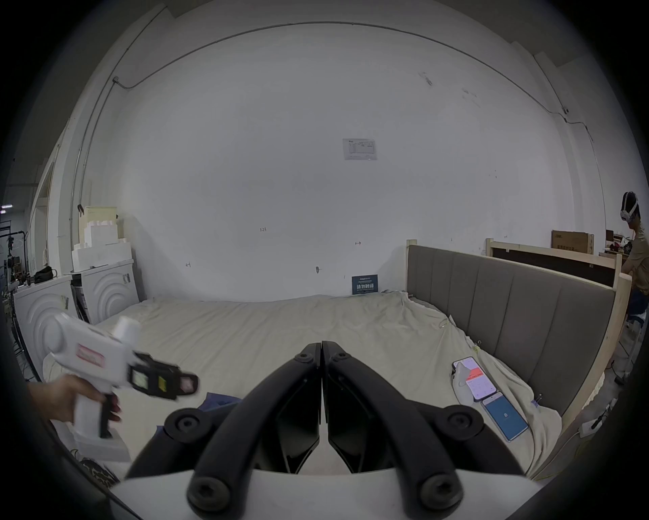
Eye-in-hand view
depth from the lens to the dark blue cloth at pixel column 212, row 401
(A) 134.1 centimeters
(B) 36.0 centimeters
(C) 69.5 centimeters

(B)

